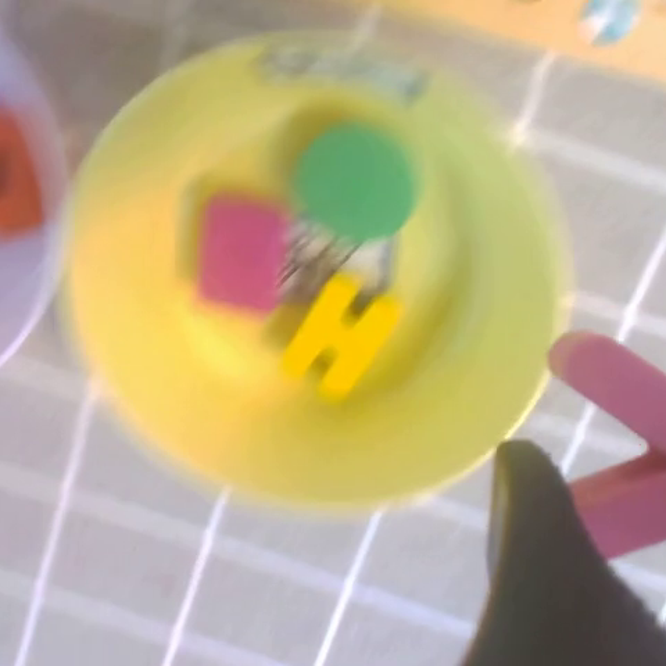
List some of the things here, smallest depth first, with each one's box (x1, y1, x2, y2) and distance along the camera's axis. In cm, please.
- green circle: [293, 122, 415, 243]; 22.7 cm
- magenta square block: [198, 193, 289, 312]; 23.5 cm
- yellow bowl: [64, 35, 567, 508]; 23.6 cm
- yellow letter H: [283, 273, 401, 400]; 23.8 cm

